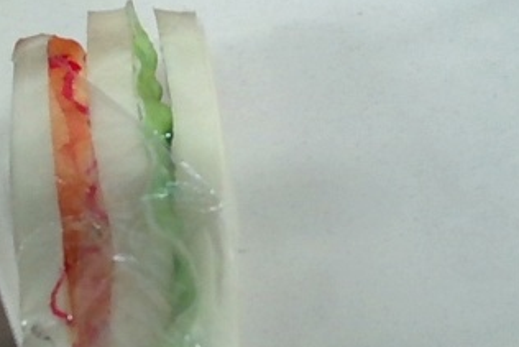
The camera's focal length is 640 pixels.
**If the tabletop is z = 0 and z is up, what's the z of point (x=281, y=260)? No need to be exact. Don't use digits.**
zero centimetres

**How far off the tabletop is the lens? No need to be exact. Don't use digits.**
twenty-four centimetres

